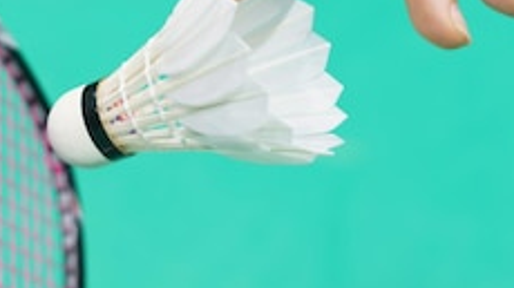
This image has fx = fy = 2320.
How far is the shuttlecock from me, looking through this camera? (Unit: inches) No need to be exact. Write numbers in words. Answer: Twenty-five inches.
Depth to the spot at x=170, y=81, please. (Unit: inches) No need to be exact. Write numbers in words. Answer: Twenty-six inches.
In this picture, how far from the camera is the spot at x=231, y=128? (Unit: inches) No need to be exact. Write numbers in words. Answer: Twenty-five inches.
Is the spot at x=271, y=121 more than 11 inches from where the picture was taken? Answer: Yes.
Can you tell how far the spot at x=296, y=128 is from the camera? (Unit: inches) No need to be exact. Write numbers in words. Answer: Twenty-five inches.
